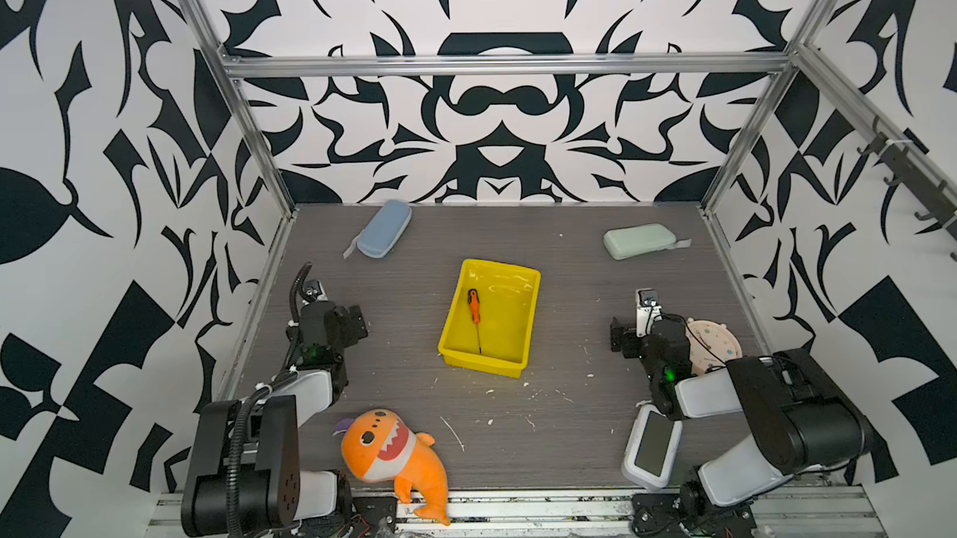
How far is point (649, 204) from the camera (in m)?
1.280
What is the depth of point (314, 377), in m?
0.622
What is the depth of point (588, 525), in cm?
75.4
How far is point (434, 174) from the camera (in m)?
1.200
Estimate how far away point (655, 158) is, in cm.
116.9
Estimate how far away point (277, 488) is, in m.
0.436
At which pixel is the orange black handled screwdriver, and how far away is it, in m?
(473, 295), 1.021 m
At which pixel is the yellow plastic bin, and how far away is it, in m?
(508, 295), 1.047 m
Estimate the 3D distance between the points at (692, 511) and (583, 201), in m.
0.805
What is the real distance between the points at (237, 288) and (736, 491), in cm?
104.3
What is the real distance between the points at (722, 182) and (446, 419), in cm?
93.3
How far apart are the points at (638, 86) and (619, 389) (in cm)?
66.9
